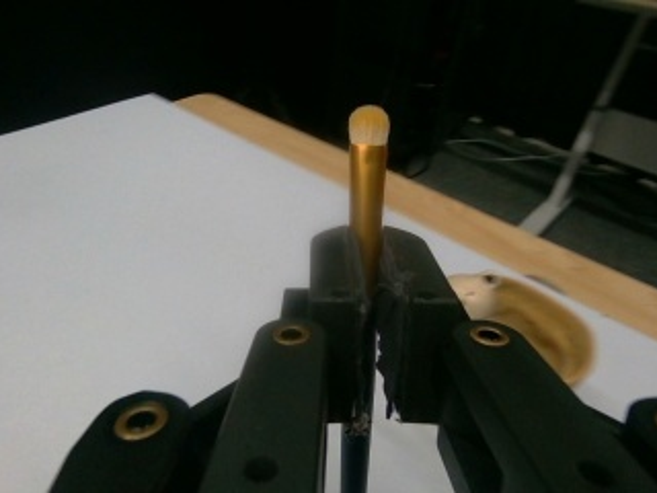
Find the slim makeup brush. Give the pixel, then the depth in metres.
[366, 196], 0.1 metres
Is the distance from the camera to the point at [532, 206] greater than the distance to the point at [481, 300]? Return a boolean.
true
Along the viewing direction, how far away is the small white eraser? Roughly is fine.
not found
